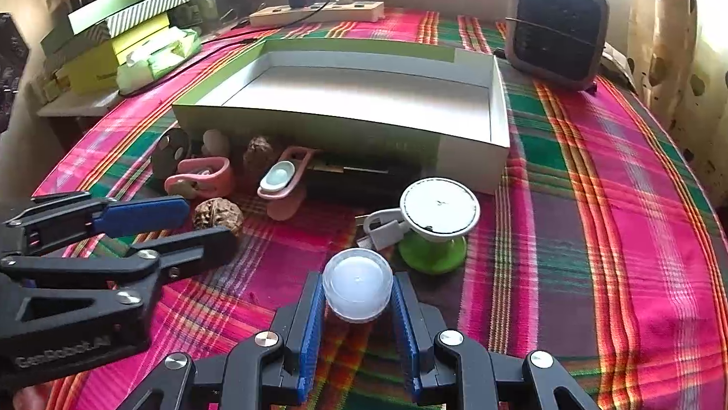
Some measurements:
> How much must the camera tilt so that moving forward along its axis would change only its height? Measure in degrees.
42
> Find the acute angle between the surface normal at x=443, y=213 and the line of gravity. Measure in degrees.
1
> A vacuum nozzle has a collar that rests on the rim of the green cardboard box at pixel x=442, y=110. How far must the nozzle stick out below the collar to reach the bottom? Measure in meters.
0.035
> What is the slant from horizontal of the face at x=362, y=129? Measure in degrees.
88
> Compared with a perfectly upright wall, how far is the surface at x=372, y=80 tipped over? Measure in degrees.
88
